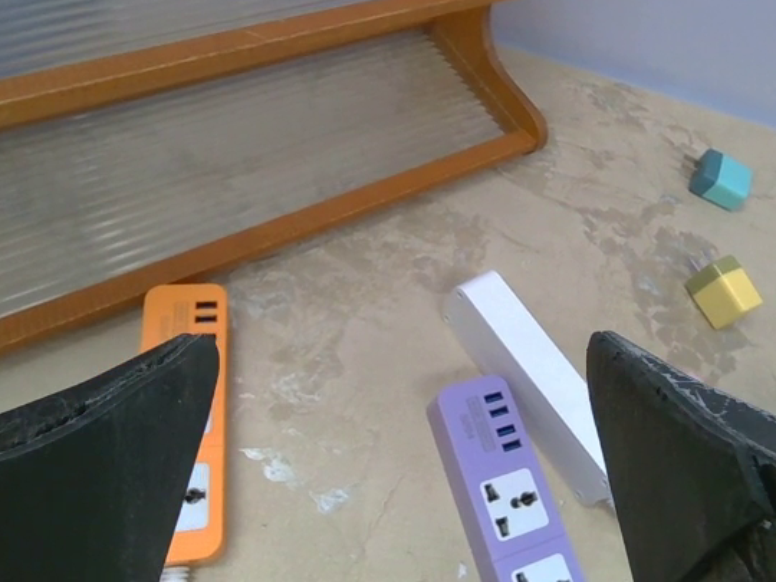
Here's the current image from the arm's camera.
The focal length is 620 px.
If the wrist turned the camera away from the universal socket seen at (509, 345), would it be turning right or left?
left
If I nudge the universal socket seen at (509, 345) horizontally to decrease its separation from the gripper, does it move left or right?
left
If the gripper must move toward the purple power strip seen at (496, 480), should it shift left or right in the camera image?
right
